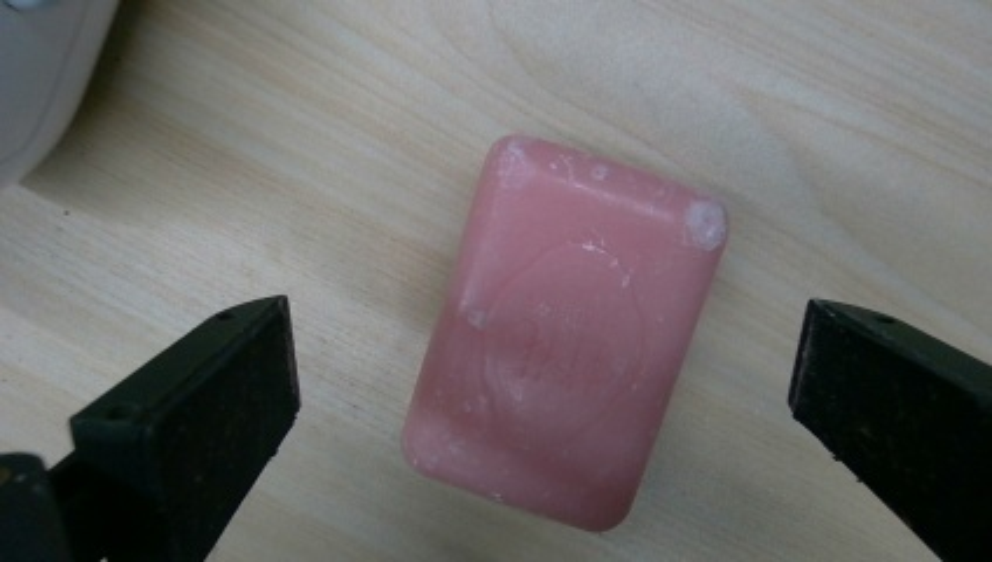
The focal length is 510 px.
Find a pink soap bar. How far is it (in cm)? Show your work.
Pixel: (593, 240)
Opposite edges: (505, 503), (617, 165)
Size in pixels = sqrt((617 - 505)**2 + (503 - 165)**2) = 356 px
Actual size ~ 7.4 cm
Distance = focal length * actual size / size in pixels = 510 * 7.4 / 356 = 10.6 cm
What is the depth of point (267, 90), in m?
0.130
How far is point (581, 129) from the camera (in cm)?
12.7
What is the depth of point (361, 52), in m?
0.128
